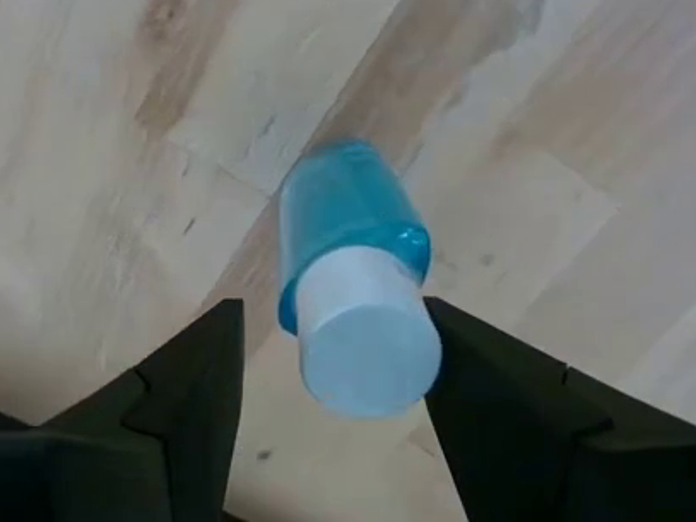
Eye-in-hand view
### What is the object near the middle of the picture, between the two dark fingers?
A blue bottle with a white cap

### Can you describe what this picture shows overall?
A small translucent blue bottle with a white cap sits between two black gripper fingers. Below it is a pale, wood-look surface with light brown and whitish planks.

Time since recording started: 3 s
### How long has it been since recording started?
It has been 3 seconds since recording started.

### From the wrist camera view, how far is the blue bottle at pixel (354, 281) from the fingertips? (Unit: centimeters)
2

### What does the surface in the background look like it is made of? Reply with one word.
Wood

